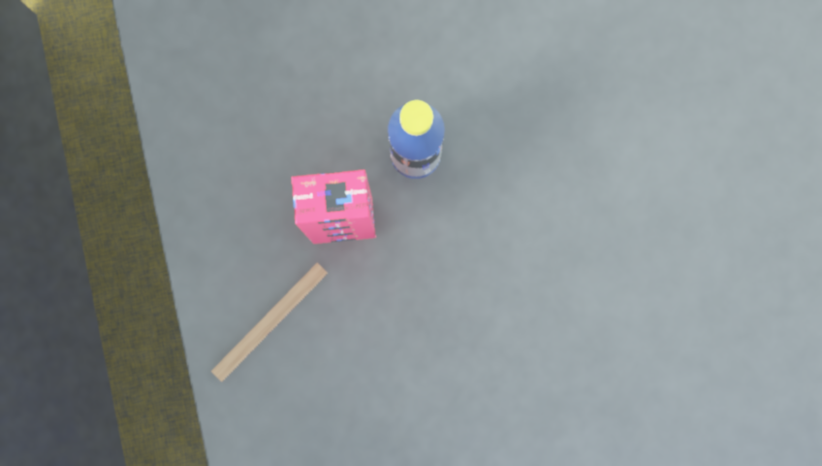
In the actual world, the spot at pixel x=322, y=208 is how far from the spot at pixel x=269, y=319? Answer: 8 inches
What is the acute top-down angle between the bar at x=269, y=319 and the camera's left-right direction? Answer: 46°
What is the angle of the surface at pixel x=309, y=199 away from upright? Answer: 90°
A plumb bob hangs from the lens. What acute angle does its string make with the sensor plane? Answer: 83°
